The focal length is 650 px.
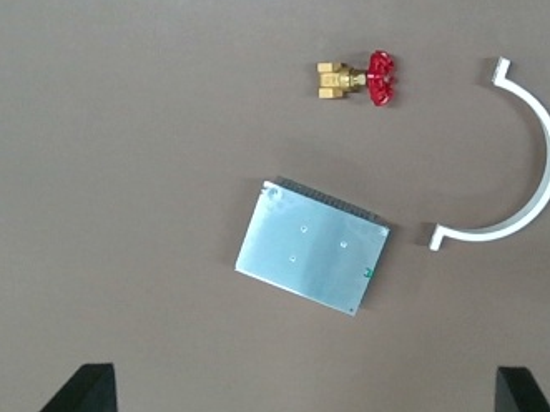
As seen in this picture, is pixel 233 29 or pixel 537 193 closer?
pixel 537 193

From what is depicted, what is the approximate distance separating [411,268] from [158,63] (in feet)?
1.096

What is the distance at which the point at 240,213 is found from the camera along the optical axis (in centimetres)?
68.7

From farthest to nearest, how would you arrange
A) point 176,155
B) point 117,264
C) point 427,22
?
point 117,264, point 176,155, point 427,22

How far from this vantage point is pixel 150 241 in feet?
2.348

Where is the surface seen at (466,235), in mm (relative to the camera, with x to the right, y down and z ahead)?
(188, 29, 621)

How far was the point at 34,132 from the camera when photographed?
71.1 centimetres

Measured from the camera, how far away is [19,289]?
0.761 m

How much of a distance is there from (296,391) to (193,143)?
293 millimetres

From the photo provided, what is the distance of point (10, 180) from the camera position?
730 mm

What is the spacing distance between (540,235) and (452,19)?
0.767 feet

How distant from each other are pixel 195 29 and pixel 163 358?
362 millimetres

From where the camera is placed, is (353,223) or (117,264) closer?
(353,223)

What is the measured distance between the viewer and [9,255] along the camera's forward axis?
2.470 ft

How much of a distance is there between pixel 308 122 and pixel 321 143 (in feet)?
0.084

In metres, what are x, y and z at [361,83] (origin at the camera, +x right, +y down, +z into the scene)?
(0.083, -0.117, 0.607)

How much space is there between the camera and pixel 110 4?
66.0cm

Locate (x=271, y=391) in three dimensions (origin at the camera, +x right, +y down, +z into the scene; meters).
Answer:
(-0.002, 0.203, 0.731)

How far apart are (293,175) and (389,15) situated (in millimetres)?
187

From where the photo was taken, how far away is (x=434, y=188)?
639mm

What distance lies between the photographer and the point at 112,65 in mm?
675

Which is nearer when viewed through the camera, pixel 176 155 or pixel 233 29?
pixel 233 29

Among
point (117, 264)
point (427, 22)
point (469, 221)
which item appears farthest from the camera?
point (117, 264)
